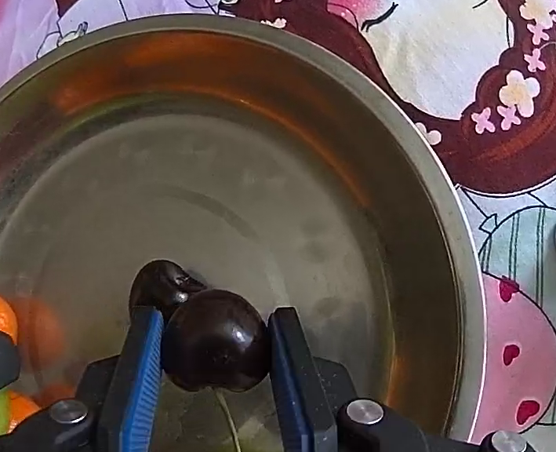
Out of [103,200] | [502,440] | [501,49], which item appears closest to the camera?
[502,440]

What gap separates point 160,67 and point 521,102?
143 mm

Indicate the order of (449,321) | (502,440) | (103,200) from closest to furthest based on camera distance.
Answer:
(502,440)
(449,321)
(103,200)

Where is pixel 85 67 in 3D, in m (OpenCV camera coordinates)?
(-0.080, -0.066, 0.182)

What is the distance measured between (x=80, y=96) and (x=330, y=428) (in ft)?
0.57

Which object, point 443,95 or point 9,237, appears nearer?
point 443,95

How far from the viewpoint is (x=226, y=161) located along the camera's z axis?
0.19m

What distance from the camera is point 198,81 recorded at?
184 millimetres

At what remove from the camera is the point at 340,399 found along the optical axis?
0.295 feet

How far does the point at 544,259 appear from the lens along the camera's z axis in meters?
0.15

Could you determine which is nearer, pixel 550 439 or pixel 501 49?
pixel 550 439

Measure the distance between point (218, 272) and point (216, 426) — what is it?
58mm

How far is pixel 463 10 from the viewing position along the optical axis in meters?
0.17

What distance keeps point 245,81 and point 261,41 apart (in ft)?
0.07

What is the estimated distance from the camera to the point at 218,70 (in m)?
0.18

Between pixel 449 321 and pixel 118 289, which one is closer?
pixel 449 321

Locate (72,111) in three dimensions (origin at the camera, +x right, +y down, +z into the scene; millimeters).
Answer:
(-90, -51, 195)

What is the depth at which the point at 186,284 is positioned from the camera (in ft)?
0.52

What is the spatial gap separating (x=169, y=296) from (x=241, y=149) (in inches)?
2.58

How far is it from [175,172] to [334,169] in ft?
0.21

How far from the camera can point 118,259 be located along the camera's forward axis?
189 millimetres

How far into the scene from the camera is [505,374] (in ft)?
0.48

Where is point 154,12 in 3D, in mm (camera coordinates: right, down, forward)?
(-59, -105, 214)
